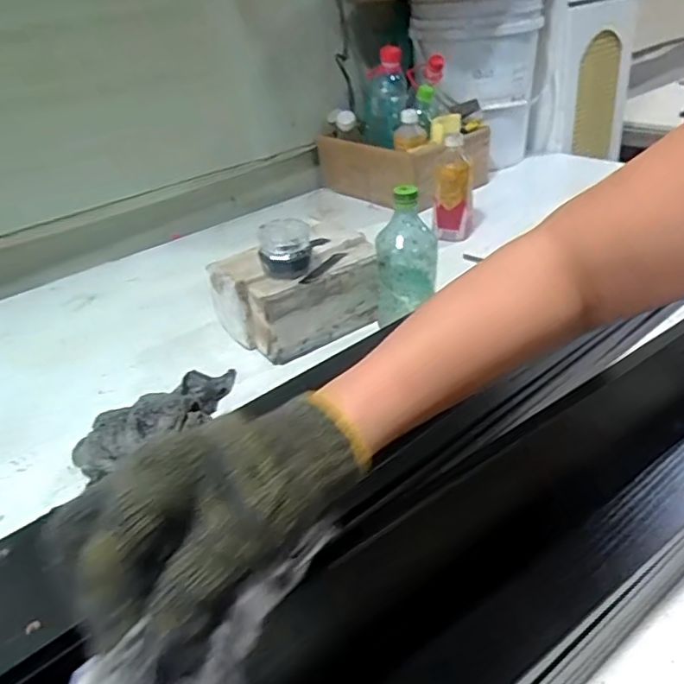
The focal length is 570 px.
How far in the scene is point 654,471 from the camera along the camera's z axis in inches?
17.26

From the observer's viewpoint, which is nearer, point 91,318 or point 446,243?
point 91,318

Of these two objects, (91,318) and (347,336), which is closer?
(347,336)

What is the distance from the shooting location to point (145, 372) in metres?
0.79

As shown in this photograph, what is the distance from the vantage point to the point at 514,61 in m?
1.27

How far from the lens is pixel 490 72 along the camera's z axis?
124.7 cm

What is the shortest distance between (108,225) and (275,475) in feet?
3.39

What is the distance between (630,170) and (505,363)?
12.8 centimetres

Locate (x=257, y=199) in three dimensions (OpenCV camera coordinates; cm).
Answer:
(-20.3, -34.5, 138.2)

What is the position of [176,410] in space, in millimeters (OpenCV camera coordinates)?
(-182, 76, 630)

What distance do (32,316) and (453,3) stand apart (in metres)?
1.07

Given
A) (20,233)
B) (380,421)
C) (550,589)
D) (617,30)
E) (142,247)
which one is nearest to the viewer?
(380,421)

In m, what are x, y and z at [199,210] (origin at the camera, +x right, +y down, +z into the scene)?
(-0.319, -0.294, 1.276)

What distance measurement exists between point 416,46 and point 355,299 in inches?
32.44

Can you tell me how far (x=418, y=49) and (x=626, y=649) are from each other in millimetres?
1269

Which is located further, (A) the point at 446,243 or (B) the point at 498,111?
(B) the point at 498,111

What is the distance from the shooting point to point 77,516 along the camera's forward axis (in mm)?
234

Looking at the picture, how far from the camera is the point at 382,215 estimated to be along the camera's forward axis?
122.0cm

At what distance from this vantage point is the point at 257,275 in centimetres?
77.1

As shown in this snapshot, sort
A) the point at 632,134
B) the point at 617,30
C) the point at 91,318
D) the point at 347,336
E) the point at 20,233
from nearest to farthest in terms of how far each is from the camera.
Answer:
the point at 347,336
the point at 91,318
the point at 20,233
the point at 617,30
the point at 632,134

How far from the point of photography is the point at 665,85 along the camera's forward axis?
237.4 centimetres

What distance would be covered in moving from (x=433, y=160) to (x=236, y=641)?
1.09 metres

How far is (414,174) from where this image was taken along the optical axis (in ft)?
3.83
